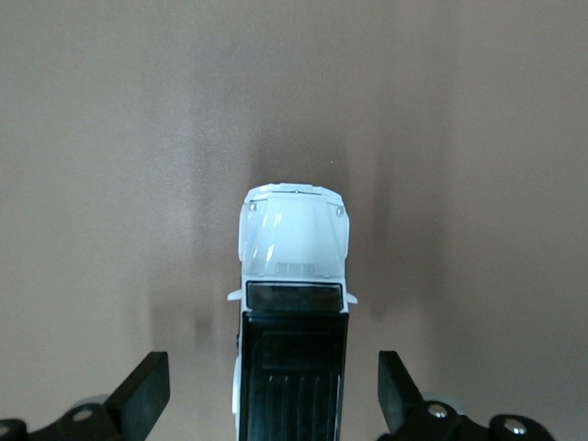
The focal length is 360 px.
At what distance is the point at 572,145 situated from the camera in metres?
0.193

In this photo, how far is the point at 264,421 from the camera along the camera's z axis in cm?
13.4

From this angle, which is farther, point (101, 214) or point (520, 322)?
point (520, 322)

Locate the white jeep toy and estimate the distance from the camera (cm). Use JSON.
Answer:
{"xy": [295, 249], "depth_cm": 14.7}

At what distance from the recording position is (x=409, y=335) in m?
0.196

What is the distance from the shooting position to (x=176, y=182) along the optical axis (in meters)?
0.178

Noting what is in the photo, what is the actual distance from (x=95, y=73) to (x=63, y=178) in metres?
0.053

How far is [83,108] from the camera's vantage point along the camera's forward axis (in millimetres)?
171

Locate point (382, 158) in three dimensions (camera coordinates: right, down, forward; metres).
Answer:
(0.045, -0.034, 0.186)

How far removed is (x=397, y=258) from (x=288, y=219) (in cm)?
7.5

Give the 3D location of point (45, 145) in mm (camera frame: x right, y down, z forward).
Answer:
(-122, -38, 171)

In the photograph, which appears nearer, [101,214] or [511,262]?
[101,214]

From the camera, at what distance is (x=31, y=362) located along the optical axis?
0.593 ft

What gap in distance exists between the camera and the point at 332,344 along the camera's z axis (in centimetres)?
13.4

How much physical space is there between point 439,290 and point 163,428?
0.550 ft

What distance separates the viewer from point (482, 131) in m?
0.188

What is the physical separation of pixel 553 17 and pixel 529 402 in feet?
0.701
